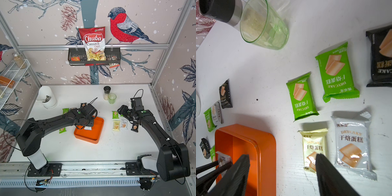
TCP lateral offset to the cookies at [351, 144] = 106 mm right.
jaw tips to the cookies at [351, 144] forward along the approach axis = 58 mm.
